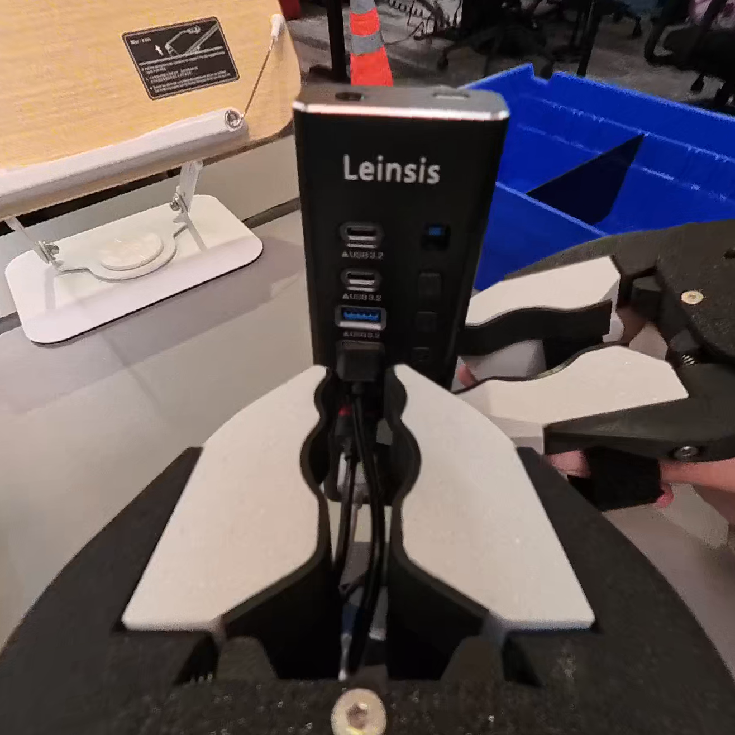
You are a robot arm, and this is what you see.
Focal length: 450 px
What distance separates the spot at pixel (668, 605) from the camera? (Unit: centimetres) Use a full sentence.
The camera sees the spot at pixel (668, 605) at a depth of 6 centimetres.

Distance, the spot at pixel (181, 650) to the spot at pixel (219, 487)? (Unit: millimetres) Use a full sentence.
In the real scene, the spot at pixel (181, 650) and the spot at pixel (219, 487) are separated by 30 millimetres, point to point.

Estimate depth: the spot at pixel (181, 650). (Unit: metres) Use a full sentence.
In this image, the depth of the spot at pixel (181, 650) is roughly 0.06 metres.

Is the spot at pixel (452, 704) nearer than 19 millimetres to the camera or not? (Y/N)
N.

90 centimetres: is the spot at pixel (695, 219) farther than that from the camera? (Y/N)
N.

